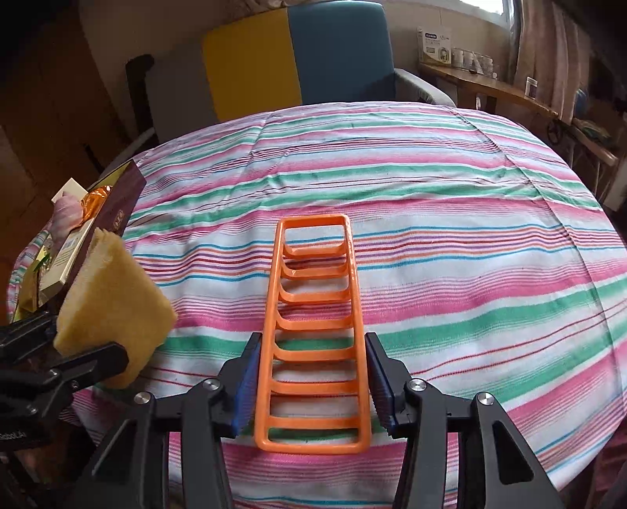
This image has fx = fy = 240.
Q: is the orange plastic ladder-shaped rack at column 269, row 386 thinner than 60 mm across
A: yes
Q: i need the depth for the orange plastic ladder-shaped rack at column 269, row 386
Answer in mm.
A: 98 mm
